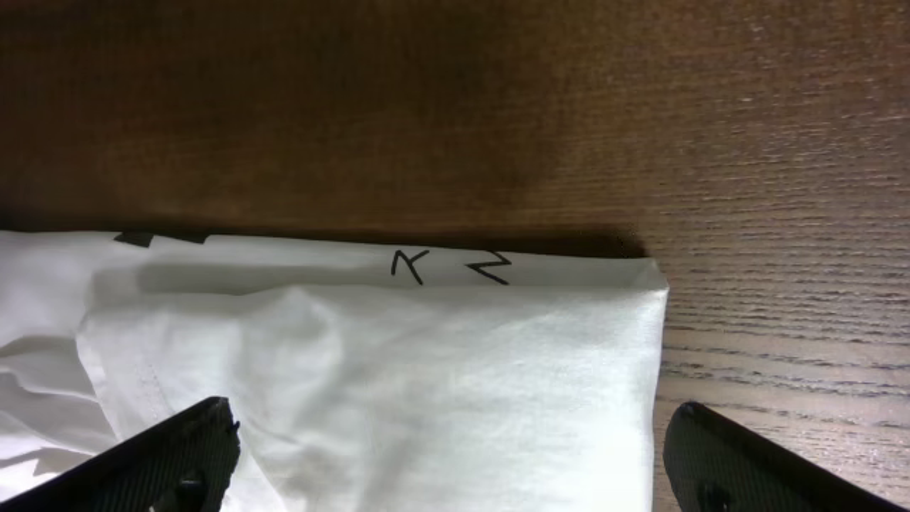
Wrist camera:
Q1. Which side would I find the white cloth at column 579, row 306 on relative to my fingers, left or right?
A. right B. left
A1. A

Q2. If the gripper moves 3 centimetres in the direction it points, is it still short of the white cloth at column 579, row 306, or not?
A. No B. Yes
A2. B

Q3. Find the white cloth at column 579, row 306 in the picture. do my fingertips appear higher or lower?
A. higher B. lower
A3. B

